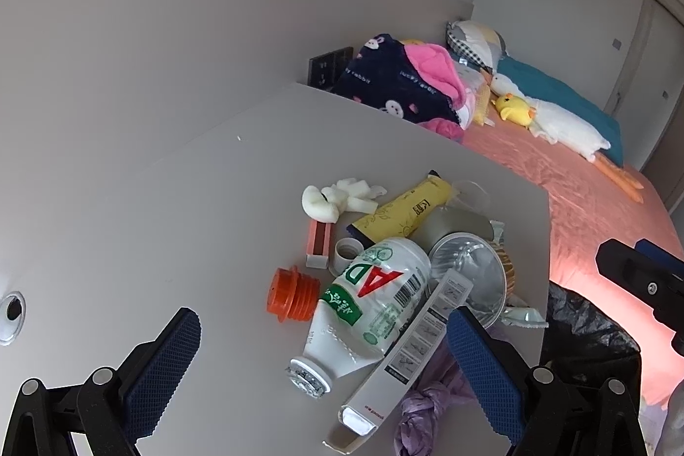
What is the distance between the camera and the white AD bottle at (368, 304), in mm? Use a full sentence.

The white AD bottle at (368, 304) lies at roughly 214 mm from the camera.

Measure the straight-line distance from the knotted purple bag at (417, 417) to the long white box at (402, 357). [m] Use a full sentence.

distance from the knotted purple bag at (417, 417) to the long white box at (402, 357) is roughly 0.047 m

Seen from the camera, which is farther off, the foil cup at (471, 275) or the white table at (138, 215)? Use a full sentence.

Depth comparison of the foil cup at (471, 275) and the white table at (138, 215): the farther is the white table.

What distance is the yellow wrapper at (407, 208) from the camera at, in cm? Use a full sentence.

From the lens, the yellow wrapper at (407, 208) is about 30.1 cm away.

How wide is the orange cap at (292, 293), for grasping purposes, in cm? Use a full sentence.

The true width of the orange cap at (292, 293) is 3.5 cm.

